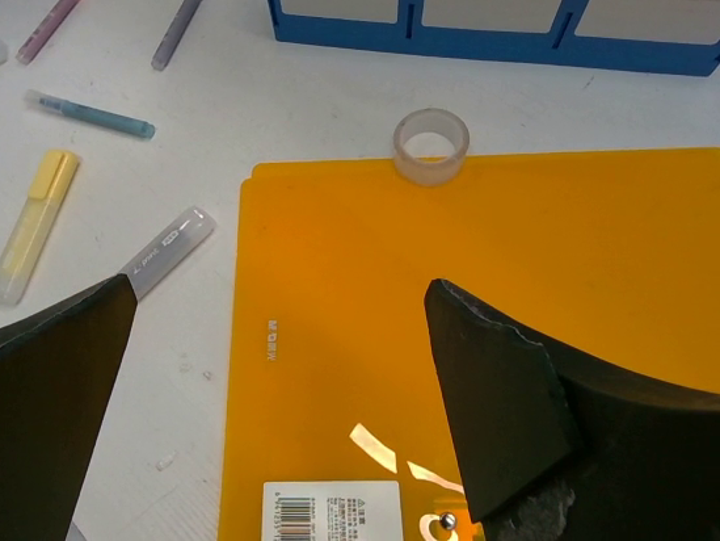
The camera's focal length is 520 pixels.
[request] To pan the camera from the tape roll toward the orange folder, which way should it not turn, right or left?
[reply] left
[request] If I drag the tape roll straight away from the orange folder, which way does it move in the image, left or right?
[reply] left
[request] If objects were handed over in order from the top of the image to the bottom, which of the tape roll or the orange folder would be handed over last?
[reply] the orange folder
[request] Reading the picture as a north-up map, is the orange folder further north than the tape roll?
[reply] no
